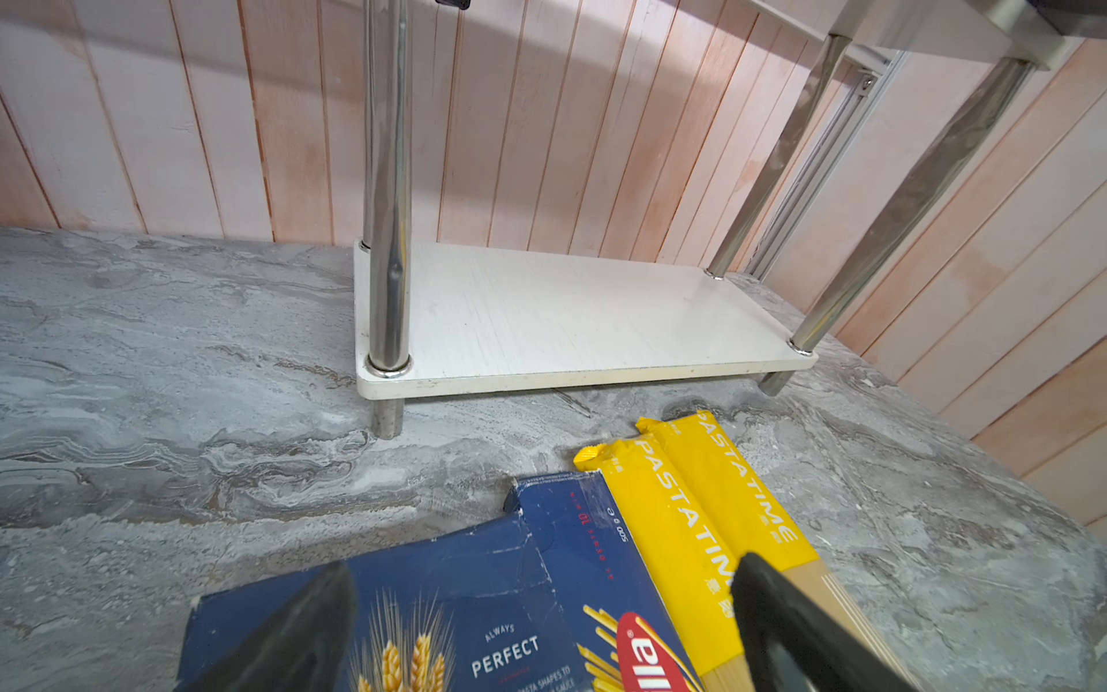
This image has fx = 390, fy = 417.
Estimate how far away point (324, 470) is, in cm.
26.4
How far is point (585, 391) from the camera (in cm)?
39.3
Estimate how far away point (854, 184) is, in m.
0.67
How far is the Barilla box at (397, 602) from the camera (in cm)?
15.1
